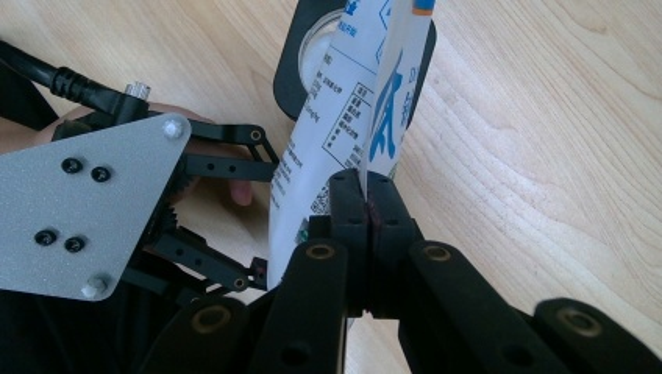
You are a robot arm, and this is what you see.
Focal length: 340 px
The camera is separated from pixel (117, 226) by 0.105 metres.
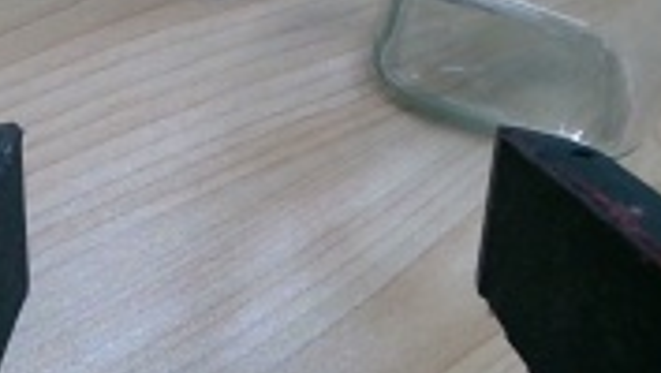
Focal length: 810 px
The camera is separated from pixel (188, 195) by 0.176 metres.
